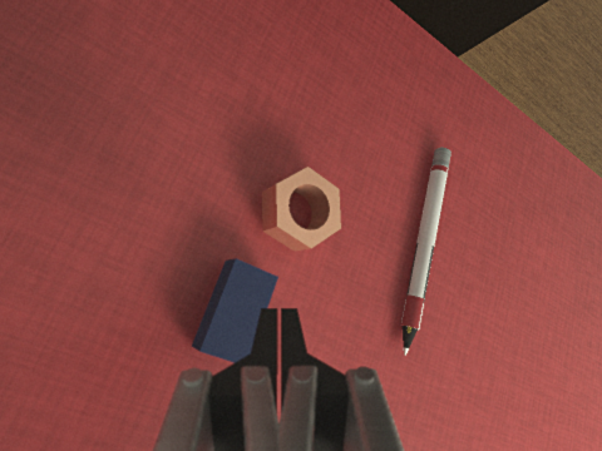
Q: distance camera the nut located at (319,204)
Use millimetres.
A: 194mm.
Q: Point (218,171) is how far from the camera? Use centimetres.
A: 18.2cm.
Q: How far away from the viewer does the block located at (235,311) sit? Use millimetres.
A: 162mm.
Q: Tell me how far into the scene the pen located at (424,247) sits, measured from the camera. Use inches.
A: 8.7in.
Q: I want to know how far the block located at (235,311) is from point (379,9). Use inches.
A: 7.6in.
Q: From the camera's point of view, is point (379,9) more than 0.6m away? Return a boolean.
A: False
